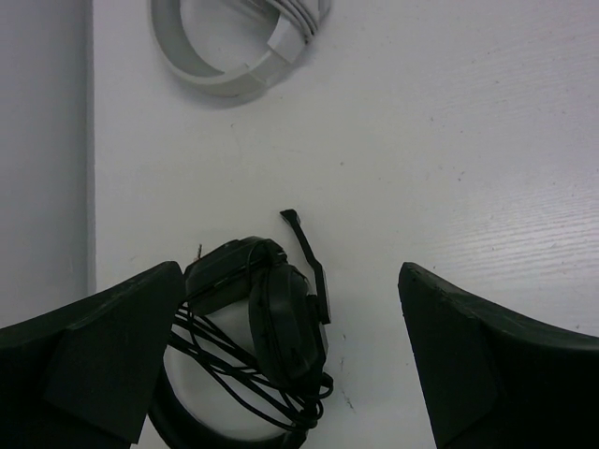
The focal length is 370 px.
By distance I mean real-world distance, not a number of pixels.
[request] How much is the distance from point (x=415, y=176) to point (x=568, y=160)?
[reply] Best guess: 0.115 m.
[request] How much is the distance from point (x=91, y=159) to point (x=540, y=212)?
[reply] Best guess: 0.465 m.
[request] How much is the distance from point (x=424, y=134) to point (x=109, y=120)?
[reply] Best guess: 0.351 m.
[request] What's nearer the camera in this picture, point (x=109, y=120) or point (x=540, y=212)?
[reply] Point (x=540, y=212) is closest.
